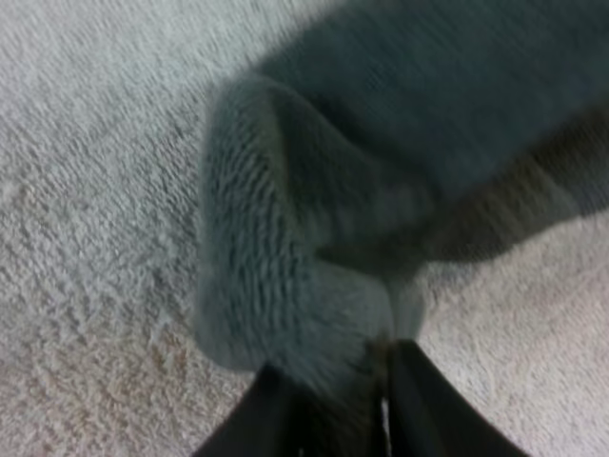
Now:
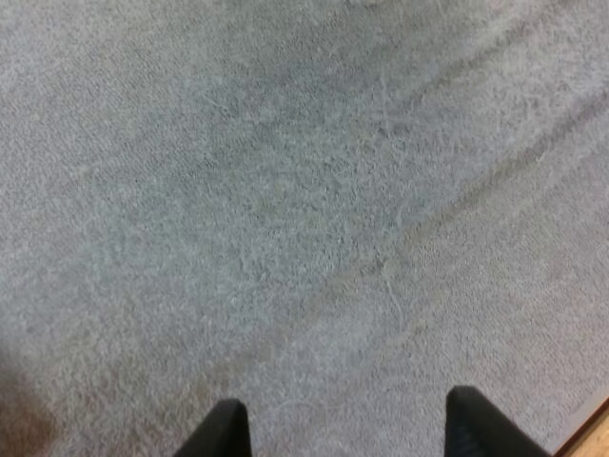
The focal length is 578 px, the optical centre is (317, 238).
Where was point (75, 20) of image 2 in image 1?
out of view
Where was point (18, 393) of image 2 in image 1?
out of view
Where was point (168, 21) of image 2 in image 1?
out of view
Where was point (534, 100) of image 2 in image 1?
out of view
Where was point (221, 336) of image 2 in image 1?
out of view
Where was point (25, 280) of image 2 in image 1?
out of view
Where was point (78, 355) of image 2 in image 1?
out of view
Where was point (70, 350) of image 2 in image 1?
out of view
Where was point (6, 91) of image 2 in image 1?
out of view
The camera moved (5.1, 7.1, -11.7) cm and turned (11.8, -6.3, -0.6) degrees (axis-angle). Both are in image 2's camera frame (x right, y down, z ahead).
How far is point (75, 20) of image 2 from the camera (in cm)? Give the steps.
In image 1: out of view, so can't triangulate
Estimated depth ≈ 31.4 cm
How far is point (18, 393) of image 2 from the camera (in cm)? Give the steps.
In image 1: out of view, so can't triangulate
Estimated depth ≈ 26.6 cm
